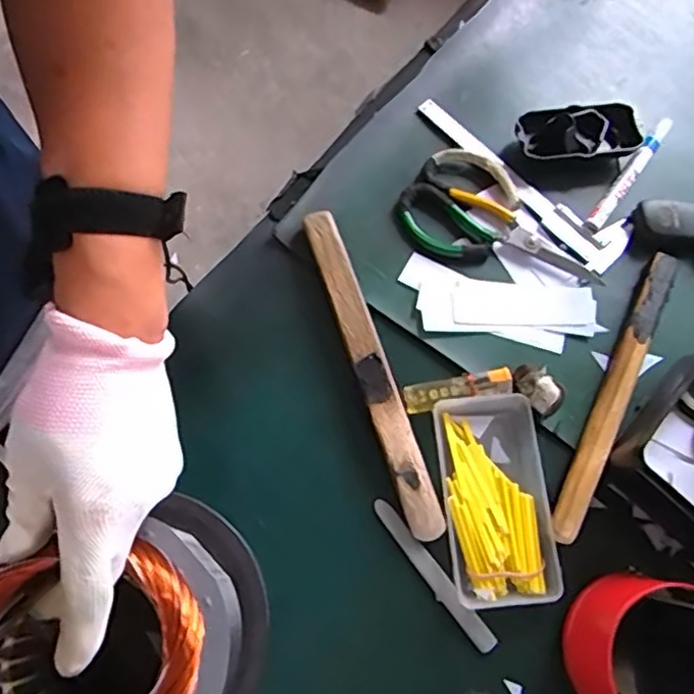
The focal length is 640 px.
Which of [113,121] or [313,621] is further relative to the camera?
[313,621]

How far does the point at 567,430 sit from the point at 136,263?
368 millimetres

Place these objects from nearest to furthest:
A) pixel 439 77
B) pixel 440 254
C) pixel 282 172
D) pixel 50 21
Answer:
pixel 50 21
pixel 440 254
pixel 439 77
pixel 282 172

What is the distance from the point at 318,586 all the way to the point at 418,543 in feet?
0.27

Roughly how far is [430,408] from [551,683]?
217mm

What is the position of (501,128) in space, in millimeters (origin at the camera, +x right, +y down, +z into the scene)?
(144, -205, 601)

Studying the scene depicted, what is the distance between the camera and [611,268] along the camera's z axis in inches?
22.70

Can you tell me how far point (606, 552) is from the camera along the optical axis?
1.646 feet

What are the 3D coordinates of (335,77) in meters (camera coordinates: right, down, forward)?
(-0.027, -0.632, 1.506)

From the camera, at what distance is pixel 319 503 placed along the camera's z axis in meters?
0.51

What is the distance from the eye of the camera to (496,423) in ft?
1.72

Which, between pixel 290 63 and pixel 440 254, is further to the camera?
pixel 290 63

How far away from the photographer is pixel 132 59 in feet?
1.00

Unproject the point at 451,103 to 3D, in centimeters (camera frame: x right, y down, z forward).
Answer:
(10.0, -23.2, 61.4)

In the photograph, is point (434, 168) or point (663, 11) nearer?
point (434, 168)

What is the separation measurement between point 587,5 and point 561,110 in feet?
0.56

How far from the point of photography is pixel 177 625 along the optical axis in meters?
0.34

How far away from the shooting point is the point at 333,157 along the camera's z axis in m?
0.60

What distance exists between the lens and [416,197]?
1.896ft

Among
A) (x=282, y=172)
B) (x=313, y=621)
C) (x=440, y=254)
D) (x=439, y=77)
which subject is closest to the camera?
(x=313, y=621)

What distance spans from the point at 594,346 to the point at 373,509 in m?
0.23

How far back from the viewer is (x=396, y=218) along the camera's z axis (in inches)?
22.80

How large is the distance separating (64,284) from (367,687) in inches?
13.77
